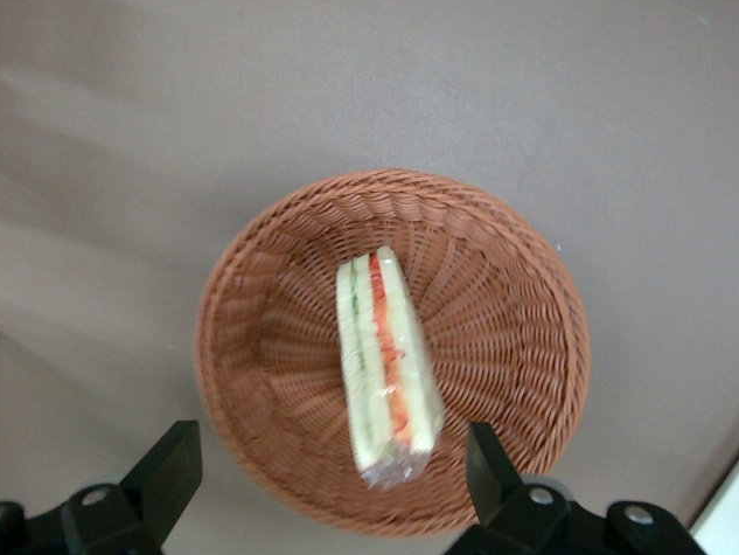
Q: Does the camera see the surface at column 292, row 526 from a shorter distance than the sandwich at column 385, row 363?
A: No
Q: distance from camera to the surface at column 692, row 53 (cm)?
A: Approximately 32.5 cm
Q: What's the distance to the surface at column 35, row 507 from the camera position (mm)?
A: Approximately 454 mm
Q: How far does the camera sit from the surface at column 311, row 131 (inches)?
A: Approximately 14.0 in
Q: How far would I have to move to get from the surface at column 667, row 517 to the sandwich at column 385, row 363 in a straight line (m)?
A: Approximately 0.201 m
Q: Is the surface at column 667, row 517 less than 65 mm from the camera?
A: No
